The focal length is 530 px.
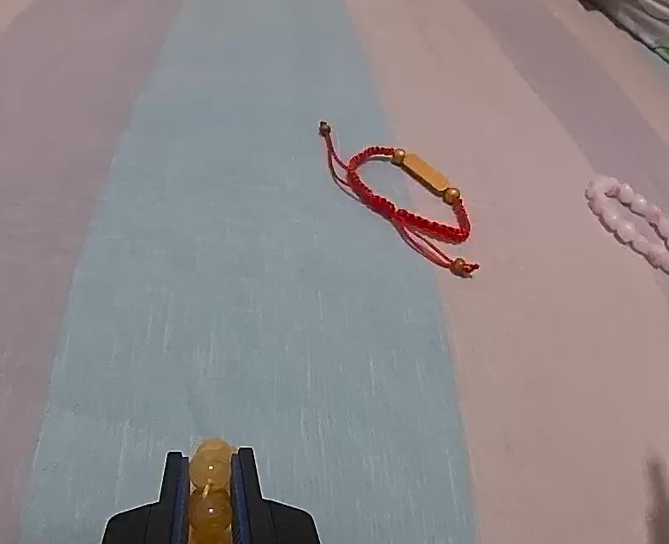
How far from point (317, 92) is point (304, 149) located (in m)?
0.067

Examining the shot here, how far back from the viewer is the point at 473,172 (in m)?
0.289

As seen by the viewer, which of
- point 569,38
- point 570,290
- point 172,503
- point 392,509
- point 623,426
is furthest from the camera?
point 569,38

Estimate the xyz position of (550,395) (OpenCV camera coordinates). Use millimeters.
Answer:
(91, 46, 199)

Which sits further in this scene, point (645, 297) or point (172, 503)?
point (645, 297)

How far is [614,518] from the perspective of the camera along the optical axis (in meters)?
0.170

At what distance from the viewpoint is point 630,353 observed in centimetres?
22.4

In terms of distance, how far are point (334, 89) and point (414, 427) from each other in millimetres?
227

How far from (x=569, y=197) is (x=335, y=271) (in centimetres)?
17.2

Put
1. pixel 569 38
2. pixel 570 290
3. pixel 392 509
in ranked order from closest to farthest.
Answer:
pixel 392 509 → pixel 570 290 → pixel 569 38

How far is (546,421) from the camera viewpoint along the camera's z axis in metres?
0.190

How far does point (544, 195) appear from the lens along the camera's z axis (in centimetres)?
29.1

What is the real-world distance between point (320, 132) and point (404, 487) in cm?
19.4

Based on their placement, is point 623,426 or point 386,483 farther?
point 623,426

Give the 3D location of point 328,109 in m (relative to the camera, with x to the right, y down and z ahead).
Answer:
(0.000, -0.097, 0.306)

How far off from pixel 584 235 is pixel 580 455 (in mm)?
135

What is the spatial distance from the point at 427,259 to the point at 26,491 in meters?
0.184

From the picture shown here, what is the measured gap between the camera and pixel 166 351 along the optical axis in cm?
17.8

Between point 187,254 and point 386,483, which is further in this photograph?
point 187,254

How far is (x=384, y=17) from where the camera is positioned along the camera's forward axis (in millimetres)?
439

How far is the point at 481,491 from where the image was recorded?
0.167 metres

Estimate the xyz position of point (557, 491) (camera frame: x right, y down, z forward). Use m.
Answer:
(0.088, 0.076, 0.173)

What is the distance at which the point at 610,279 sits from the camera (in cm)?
25.5
